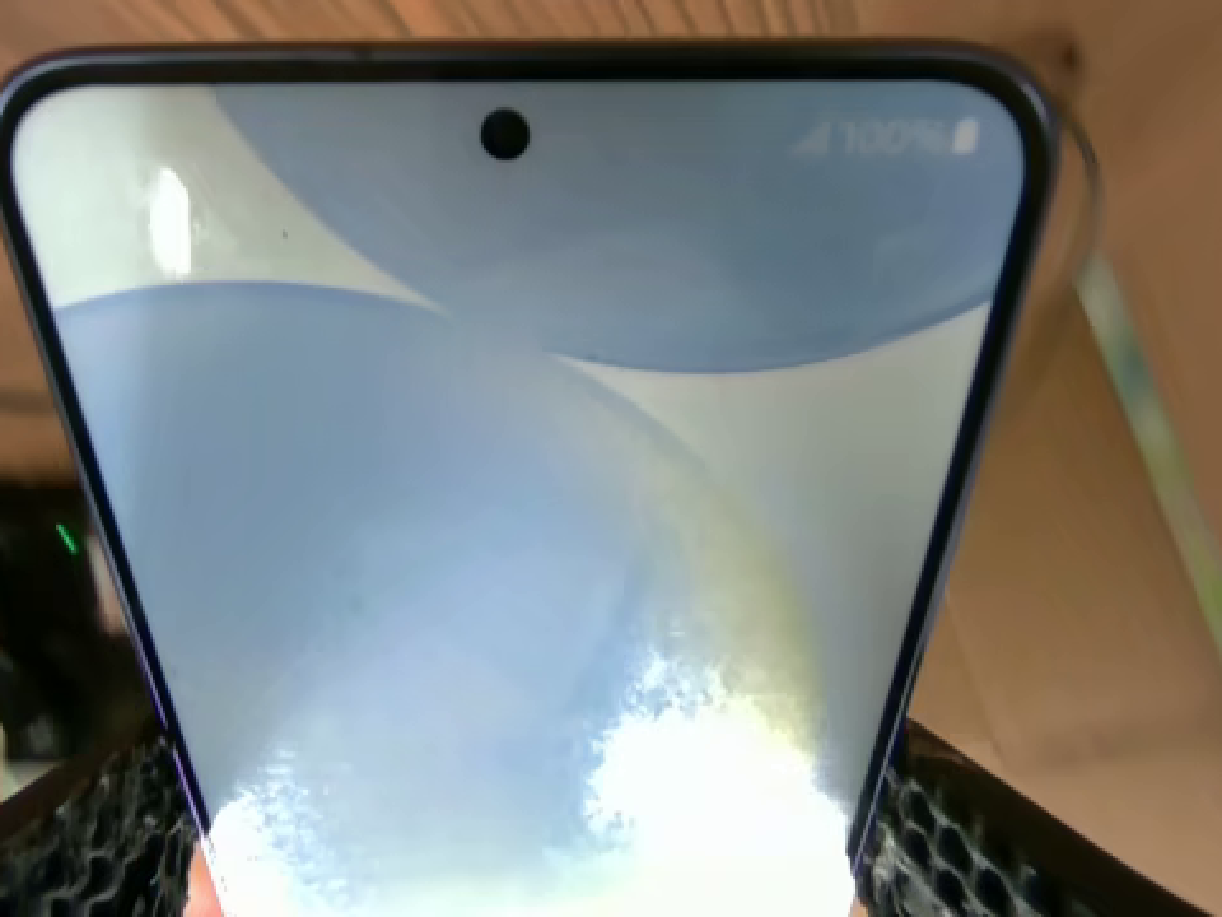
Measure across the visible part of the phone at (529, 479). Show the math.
Real size ≈ 7.5 cm
Endpoints: (84, 483), (968, 477)
Size in pixels = sqrt((968 - 84)^2 + (483 - 477)^2) = 884 px
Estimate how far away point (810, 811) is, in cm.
8.7
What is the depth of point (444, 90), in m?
0.06
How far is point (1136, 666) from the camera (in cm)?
79.7
